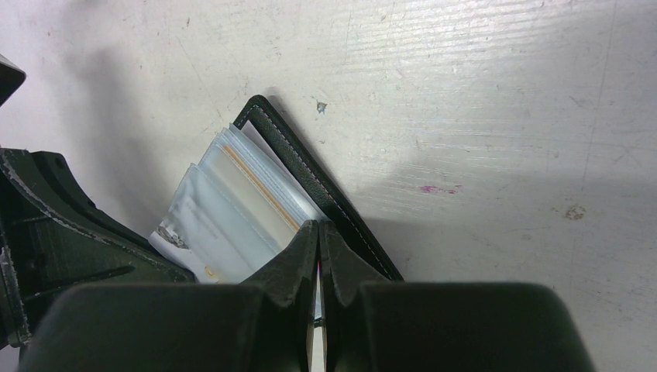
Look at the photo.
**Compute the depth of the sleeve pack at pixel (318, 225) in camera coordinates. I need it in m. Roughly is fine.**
I'd estimate 0.13 metres.

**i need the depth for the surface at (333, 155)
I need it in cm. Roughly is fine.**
The camera is 14 centimetres from the surface at (333, 155).

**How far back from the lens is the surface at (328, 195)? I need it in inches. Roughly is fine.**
Around 6 inches.

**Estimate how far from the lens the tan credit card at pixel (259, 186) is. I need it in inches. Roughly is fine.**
It's roughly 6 inches from the lens.

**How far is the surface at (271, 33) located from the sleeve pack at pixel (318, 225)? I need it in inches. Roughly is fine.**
It's about 3 inches.

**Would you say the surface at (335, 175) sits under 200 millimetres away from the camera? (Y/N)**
Y.

